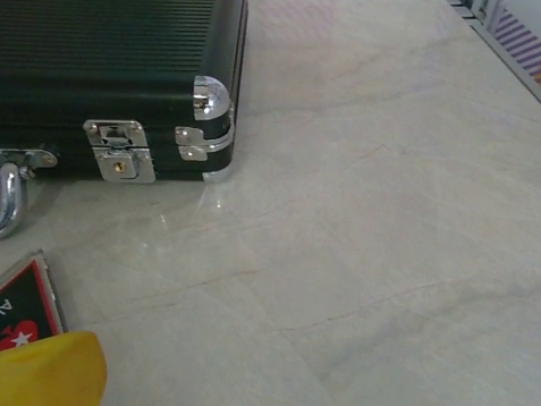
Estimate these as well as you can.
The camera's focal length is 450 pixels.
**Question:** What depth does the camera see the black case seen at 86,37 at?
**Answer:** 23 centimeters

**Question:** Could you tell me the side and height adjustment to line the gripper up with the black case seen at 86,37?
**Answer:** left: 12 centimeters and up: 4 centimeters

